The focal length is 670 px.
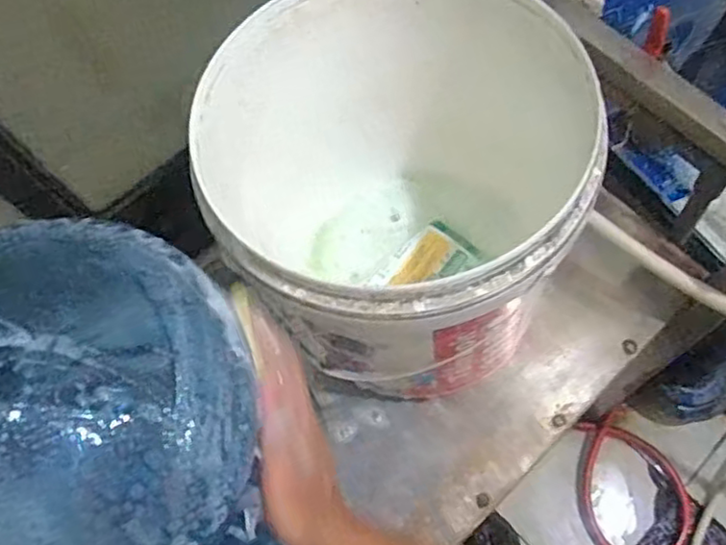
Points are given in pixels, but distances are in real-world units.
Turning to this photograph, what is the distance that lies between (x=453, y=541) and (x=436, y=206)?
0.368m

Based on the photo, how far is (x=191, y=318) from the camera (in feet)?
1.314

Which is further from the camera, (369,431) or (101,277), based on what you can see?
(369,431)

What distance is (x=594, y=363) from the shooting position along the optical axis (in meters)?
0.727

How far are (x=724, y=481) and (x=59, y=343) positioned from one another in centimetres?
136.2

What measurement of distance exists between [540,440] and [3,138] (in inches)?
22.98

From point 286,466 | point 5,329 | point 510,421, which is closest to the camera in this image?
point 5,329

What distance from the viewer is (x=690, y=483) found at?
133.9 cm

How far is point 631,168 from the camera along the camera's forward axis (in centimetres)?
79.8

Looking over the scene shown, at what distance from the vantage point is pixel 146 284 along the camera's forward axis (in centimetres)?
40.6

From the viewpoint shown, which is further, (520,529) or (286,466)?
(520,529)

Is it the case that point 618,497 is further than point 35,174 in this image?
Yes

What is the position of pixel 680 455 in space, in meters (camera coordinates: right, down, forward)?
(0.657, 0.379, 1.354)

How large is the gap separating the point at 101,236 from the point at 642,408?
49.38 inches

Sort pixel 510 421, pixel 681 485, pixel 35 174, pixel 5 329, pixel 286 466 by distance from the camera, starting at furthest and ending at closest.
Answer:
pixel 681 485
pixel 510 421
pixel 35 174
pixel 286 466
pixel 5 329

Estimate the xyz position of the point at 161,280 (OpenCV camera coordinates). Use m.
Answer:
(-0.119, 0.004, 0.411)

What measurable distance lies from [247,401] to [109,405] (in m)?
0.076

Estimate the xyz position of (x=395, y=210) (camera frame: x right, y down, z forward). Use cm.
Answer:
(3.9, -7.4, 78.9)

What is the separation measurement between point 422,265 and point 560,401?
0.210 m

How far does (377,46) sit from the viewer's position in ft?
2.217

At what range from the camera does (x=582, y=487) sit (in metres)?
1.368

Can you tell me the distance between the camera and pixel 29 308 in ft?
1.260

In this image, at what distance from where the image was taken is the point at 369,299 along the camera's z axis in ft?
1.442
